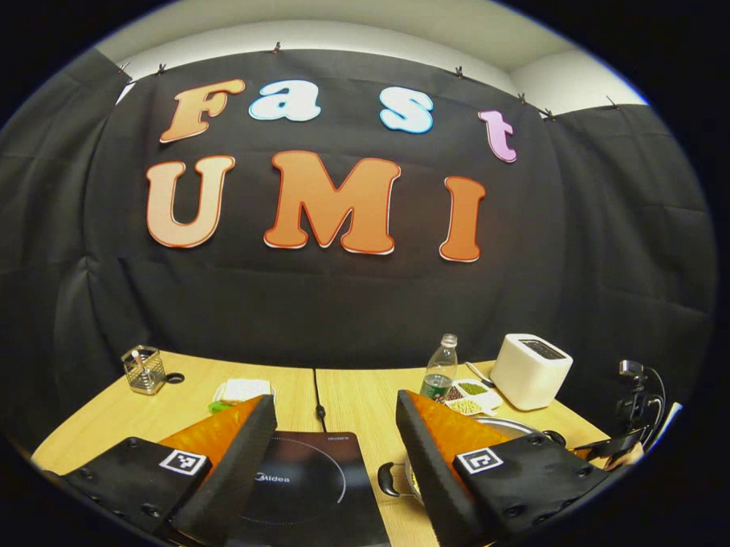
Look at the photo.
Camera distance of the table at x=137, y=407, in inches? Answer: 12.1 inches.
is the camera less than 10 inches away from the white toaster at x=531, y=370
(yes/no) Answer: No.
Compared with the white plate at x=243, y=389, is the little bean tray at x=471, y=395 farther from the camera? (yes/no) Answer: Yes.
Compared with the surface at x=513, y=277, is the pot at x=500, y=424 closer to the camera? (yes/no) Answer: Yes.
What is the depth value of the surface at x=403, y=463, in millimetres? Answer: 347 millimetres.
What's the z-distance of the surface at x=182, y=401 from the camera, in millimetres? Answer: 398 millimetres.
